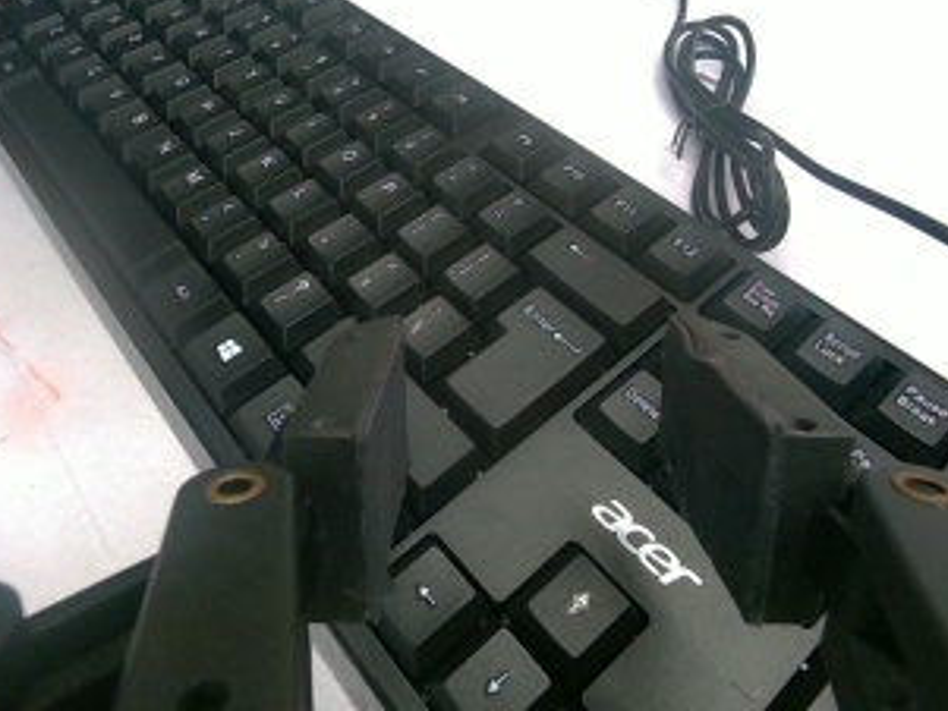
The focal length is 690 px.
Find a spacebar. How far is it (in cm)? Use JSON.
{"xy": [121, 215], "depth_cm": 18.6}
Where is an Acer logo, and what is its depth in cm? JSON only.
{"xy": [612, 514], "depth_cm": 13.1}
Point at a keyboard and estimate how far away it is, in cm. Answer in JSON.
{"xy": [291, 184], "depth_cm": 19.1}
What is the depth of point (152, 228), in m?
0.182
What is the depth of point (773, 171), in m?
0.182
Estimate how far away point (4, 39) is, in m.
0.247
